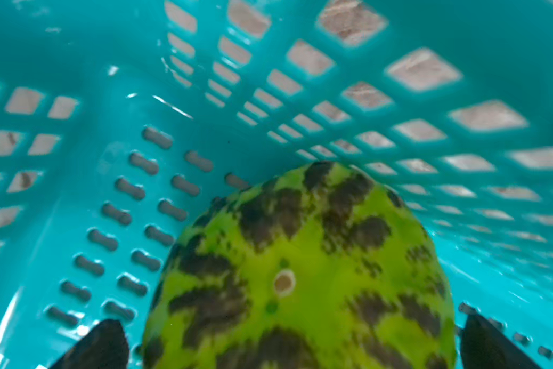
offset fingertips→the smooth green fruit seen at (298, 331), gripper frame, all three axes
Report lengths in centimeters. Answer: Right 0.1cm, up 2.2cm, back 1.5cm.
